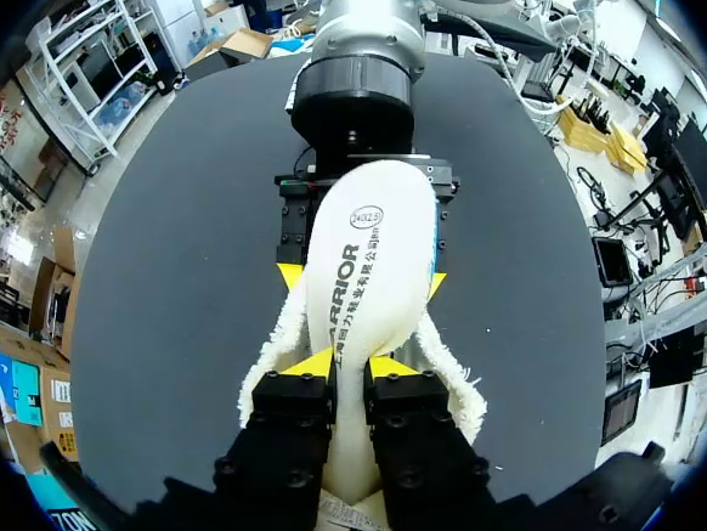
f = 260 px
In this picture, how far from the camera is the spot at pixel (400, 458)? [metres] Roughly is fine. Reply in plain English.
The distance from the camera to the spot at pixel (400, 458) is 0.05 metres.

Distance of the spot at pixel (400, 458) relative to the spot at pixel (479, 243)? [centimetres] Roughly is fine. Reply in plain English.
The real-world distance between the spot at pixel (479, 243) and the spot at pixel (400, 458) is approximately 20 centimetres.

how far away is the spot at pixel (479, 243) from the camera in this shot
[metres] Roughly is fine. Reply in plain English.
From where the picture was taken, the spot at pixel (479, 243) is about 0.21 metres away.

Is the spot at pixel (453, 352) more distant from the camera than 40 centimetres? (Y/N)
N

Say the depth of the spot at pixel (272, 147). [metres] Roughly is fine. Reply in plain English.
The spot at pixel (272, 147) has a depth from the camera of 0.27 metres.

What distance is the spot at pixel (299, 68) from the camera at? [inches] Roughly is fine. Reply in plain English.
The camera is separated from the spot at pixel (299, 68) by 14 inches.

